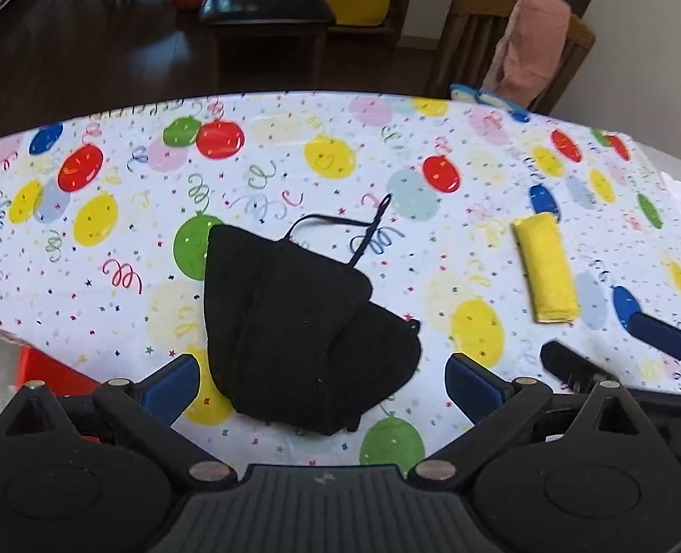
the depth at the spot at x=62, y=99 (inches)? I'd estimate 49.6 in.
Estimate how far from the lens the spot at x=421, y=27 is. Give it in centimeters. The depth is 158.2 cm.
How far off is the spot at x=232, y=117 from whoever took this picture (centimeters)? Maybe 30.3 cm.
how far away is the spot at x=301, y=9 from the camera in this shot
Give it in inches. The spot at x=301, y=9 sits about 39.7 in away.
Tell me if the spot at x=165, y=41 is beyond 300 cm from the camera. No
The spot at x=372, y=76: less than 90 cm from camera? No
